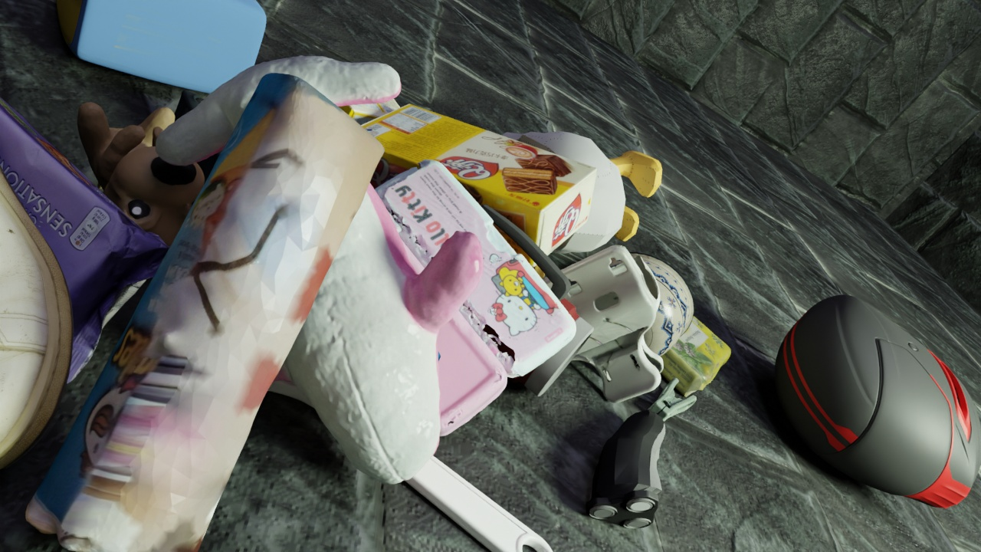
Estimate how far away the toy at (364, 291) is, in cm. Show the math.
Edge pixels: (221, 84), (434, 453)
Actual size across the line of sight ≈ 27.3 cm
Size in the image = √((434 - 221)² + (453 - 84)²) = 426 px
Focal length ≈ 700 px
Depth = focal length × actual size / size in the image = 700 × 27.3 / 426 = 44.9 cm
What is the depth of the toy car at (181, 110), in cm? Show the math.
Edge pixels: (185, 90), (208, 176)
Actual size across the line of sight ≈ 7.6 cm
Size in the image = √((208 - 185)² + (176 - 90)²) = 89 px
Depth = focal length × actual size / size in the image = 700 × 7.6 / 89 = 59.8 cm
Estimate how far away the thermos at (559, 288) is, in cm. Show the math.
Edge pixels: (502, 213), (534, 394)
Actual size across the line of sight ≈ 16.0 cm
Size in the image = √((534 - 502)² + (394 - 213)²) = 184 px
Depth = focal length × actual size / size in the image = 700 × 16.0 / 184 = 60.9 cm
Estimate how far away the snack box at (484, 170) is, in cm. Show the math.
Edge pixels: (363, 124), (590, 208)
Actual size across the line of sight ≈ 23.8 cm
Size in the image = √((590 - 363)² + (208 - 124)²) = 242 px
Depth = focal length × actual size / size in the image = 700 × 23.8 / 242 = 68.8 cm
